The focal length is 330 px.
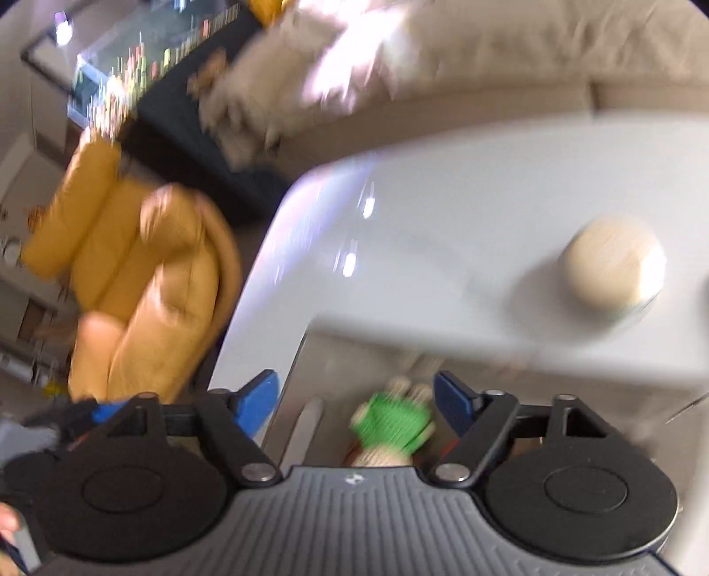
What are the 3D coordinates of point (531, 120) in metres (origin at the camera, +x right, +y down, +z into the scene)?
(0.478, -0.481, 0.701)

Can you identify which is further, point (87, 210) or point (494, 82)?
point (87, 210)

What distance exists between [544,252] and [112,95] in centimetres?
146.3

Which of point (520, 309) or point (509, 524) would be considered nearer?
point (509, 524)

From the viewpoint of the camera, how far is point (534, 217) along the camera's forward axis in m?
0.323

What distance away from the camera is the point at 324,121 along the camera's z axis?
3.210 feet

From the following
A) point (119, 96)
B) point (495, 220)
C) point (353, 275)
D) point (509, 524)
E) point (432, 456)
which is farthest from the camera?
point (119, 96)

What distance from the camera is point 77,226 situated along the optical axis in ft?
2.898

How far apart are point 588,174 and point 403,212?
0.844 feet

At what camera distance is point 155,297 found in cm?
72.5

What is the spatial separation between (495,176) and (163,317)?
734 millimetres

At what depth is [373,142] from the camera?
39.32 inches

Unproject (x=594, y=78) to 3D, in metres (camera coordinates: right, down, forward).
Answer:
(0.590, -0.544, 0.508)

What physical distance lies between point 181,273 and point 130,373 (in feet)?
0.983

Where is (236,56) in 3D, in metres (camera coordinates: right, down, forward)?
(-0.539, -1.111, 1.141)

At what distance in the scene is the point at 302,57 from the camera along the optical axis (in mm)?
1177

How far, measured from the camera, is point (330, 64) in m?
0.905

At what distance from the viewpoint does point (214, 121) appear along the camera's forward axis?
1079 mm

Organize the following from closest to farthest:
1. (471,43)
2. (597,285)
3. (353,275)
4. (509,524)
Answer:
1. (509,524)
2. (597,285)
3. (353,275)
4. (471,43)

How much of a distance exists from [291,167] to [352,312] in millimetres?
1049

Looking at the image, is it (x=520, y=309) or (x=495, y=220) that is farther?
(x=495, y=220)

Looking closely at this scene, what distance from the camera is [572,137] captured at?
328 mm

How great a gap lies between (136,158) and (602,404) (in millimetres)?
1674
